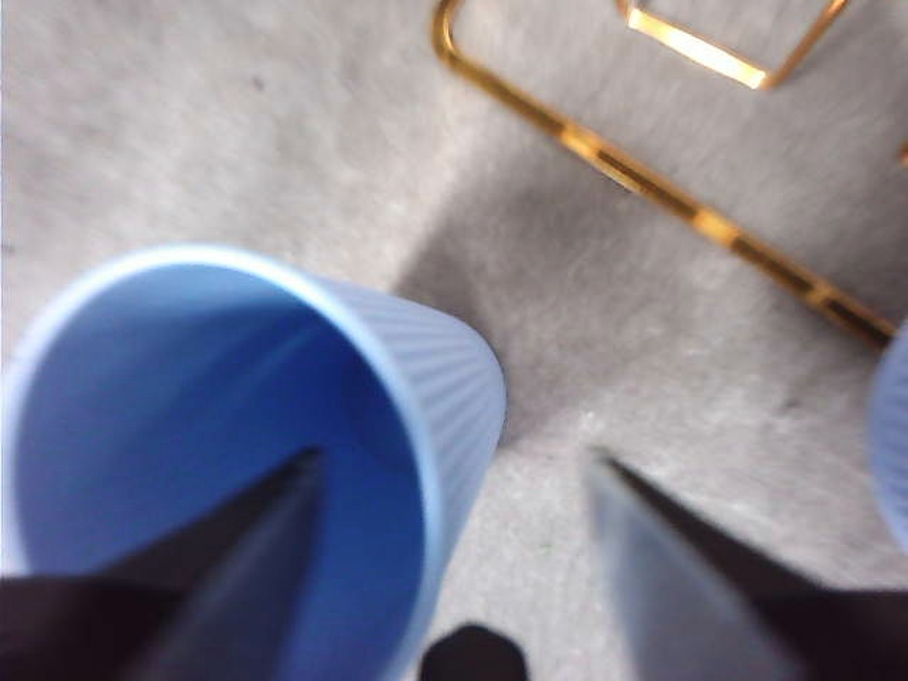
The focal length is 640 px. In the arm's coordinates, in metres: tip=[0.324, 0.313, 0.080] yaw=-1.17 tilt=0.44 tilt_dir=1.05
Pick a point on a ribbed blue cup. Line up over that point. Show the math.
Ribbed blue cup: at (185, 368)
Spot straight below the gripper: (471, 456)
Offset right in the image: about -0.064 m
Offset up in the image: about 0.017 m
Image right, in the arm's axes = (cos(yaw), sin(yaw)) = (cos(-1.17), sin(-1.17)) = (0.390, -0.921)
Image up, in the arm's axes = (-sin(yaw), cos(yaw)) = (0.921, 0.390)
Move = offset right * image right + offset up * image up = -0.064 * (0.390, -0.921) + 0.017 * (0.921, 0.390) = (-0.009, 0.066) m
Target = tip + move = (0.324, 0.313) + (-0.009, 0.066) = (0.315, 0.379) m
Length of the move = sqrt((-0.009)^2 + 0.066^2) = 0.067 m
Already lined up (within 0.02 m)? 0.067 >= 0.02, so no
